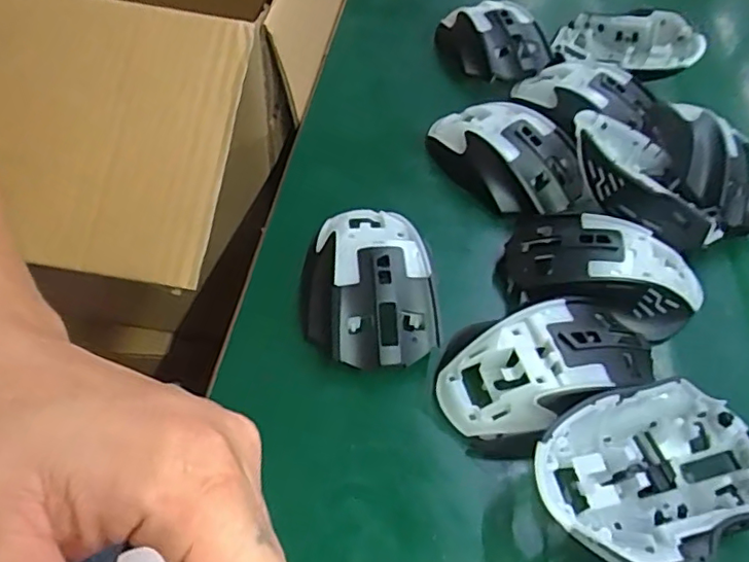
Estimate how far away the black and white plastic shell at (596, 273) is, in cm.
35.7
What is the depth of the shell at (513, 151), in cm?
42.1
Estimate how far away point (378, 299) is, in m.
0.327
